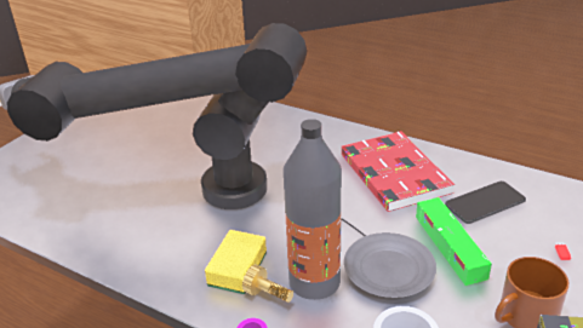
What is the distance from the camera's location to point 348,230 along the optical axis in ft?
3.820

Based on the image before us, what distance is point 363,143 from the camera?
4.479 feet

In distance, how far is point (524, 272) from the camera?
998mm

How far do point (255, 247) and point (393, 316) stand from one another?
0.888 ft

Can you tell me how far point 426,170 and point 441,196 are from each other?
0.069m

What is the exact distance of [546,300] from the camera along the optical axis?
0.910 metres

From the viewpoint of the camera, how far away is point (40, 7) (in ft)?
7.107

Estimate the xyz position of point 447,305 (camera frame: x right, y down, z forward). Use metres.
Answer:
(0.252, 0.229, 1.006)

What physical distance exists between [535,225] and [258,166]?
0.548m

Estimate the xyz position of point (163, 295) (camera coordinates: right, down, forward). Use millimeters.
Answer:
(-215, 221, 1047)

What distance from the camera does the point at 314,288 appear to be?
1.012 m

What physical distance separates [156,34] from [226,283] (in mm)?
1130

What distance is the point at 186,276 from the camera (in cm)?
108.2

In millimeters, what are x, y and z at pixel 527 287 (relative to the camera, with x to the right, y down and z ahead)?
(385, 202, 1016)

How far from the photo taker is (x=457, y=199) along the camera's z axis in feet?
3.989

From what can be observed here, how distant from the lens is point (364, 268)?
1.077 meters
